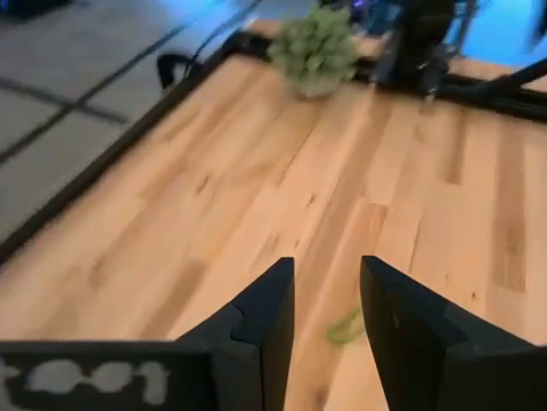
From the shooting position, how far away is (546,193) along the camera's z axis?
0.508m

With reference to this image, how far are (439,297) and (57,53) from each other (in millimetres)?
3121

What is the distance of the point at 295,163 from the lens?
56.1 cm

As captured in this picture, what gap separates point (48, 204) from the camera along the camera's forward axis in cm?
49.8

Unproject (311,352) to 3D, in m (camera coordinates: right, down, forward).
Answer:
(0.039, 0.150, 0.374)

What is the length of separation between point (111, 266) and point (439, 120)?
55.9 cm

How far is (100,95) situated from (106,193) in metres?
1.988

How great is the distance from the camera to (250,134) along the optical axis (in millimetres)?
609

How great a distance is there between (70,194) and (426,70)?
2.029 ft

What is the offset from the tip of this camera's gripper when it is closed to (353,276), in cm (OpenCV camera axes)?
(7.8, 6.4, 32.1)

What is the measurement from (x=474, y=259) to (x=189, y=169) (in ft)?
1.341

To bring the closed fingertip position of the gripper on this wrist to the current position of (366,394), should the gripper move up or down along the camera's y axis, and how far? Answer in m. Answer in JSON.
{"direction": "down", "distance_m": 0.160}

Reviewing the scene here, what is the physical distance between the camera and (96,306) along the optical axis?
416 millimetres

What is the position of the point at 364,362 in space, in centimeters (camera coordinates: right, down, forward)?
(9.2, 15.8, 36.4)

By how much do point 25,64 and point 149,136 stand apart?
2489mm

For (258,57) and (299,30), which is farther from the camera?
(258,57)

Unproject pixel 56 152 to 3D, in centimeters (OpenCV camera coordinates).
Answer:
(-108.2, -26.5, 191.0)

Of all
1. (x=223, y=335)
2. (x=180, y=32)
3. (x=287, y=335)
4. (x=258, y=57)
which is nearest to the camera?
(x=223, y=335)

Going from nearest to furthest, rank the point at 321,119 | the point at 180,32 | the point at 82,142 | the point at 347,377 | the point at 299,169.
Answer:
the point at 347,377 → the point at 299,169 → the point at 321,119 → the point at 82,142 → the point at 180,32

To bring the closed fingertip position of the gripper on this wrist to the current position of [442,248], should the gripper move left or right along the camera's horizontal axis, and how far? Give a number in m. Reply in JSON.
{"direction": "right", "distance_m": 0.196}

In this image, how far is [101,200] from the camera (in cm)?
51.9

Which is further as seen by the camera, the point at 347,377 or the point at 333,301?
the point at 333,301

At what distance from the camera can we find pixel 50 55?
2.577 metres

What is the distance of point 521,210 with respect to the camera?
1.602ft

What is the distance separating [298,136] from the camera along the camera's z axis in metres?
0.603

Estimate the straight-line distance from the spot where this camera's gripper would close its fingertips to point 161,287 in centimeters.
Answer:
35.9

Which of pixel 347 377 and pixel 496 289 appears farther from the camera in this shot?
pixel 496 289
